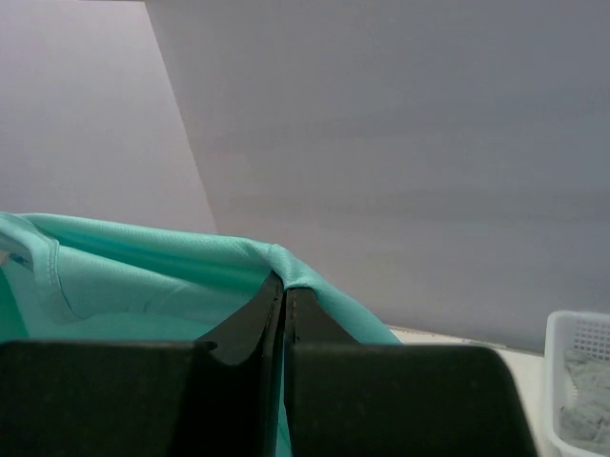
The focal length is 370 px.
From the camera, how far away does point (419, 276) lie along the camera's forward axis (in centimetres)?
93.0

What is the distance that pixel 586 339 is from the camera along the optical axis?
76.2 centimetres

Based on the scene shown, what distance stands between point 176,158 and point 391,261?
0.687 metres

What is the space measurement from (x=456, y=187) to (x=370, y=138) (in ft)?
0.707

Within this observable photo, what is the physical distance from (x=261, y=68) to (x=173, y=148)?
1.217 feet

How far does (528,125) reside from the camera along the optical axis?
0.679 meters

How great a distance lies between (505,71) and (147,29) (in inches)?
35.53

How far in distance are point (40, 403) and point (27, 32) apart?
104.0 centimetres

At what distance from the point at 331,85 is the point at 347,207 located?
0.966ft

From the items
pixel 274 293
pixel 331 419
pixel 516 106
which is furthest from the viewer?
pixel 516 106

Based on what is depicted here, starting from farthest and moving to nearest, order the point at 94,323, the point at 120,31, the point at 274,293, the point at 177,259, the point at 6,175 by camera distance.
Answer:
the point at 120,31, the point at 6,175, the point at 94,323, the point at 177,259, the point at 274,293

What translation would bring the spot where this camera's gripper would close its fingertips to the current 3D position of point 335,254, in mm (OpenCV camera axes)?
(89, 40, 890)

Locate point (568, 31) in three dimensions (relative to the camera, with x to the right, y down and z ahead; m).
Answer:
(0.425, -0.327, 0.596)

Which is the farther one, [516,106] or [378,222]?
[378,222]

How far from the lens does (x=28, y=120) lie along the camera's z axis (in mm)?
788

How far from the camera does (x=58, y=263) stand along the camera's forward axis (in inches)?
6.95

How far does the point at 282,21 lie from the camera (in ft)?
2.721

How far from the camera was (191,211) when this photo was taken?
115.9 centimetres

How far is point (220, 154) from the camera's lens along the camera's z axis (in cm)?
110.1

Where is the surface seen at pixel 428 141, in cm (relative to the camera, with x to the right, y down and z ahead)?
(25.9, -19.6, 78.2)

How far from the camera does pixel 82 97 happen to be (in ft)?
2.873

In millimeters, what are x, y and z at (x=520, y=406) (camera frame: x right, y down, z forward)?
(18, 14, 31)

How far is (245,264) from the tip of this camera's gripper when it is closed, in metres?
0.020

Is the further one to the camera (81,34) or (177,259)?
(81,34)

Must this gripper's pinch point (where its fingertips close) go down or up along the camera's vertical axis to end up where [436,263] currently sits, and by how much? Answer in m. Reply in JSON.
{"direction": "down", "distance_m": 0.053}

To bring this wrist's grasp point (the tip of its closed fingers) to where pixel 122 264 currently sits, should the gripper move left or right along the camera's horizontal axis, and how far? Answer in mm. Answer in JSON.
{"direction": "left", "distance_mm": 77}
